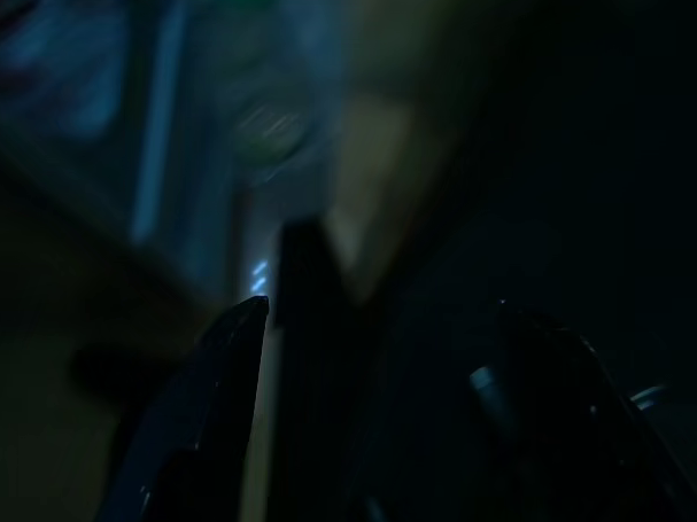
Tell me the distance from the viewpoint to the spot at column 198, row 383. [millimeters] 74 millimeters.
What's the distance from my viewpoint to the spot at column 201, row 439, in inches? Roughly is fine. 3 inches, roughly.
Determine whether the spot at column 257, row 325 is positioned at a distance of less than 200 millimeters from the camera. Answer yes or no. Yes.
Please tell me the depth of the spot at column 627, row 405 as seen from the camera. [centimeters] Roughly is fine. It's roughly 7 centimeters from the lens.
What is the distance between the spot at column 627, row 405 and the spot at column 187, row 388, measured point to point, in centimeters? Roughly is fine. That's roughly 7 centimeters.
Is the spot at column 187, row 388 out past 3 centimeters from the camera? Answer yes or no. Yes.
